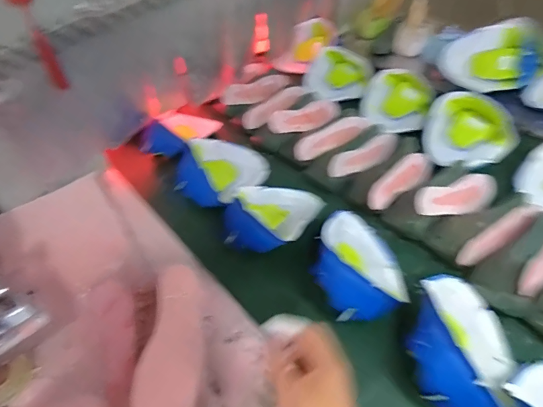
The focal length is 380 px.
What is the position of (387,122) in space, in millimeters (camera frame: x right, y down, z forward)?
(280, -204, 972)

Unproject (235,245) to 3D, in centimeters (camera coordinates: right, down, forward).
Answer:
(-7.1, 7.7, 71.7)

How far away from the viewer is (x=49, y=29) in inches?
23.28

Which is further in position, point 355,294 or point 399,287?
point 399,287

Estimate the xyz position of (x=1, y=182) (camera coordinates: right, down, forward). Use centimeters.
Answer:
(-52.4, -4.0, 67.7)

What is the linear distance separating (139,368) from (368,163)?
0.614m

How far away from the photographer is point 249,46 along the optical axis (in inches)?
38.67

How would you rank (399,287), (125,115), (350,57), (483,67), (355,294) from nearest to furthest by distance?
(355,294) < (399,287) < (125,115) < (483,67) < (350,57)

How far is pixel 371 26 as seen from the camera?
3.927 ft

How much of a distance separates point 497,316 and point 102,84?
0.815 metres

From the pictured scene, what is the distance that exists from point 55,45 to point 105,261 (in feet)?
1.278

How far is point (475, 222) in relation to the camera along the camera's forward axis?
72.3 centimetres

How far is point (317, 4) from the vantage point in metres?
1.086

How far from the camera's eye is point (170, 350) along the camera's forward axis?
0.511 m

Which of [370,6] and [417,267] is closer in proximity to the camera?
[417,267]

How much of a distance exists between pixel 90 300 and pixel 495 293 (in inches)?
26.46

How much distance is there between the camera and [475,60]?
997 mm

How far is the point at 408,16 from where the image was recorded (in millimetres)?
1173

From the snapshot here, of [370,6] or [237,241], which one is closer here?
[237,241]

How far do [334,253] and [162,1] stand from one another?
0.593 m

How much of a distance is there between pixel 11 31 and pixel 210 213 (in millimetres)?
485

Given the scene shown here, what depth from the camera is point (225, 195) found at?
80.0 cm

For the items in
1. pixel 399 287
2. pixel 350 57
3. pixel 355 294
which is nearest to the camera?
pixel 355 294
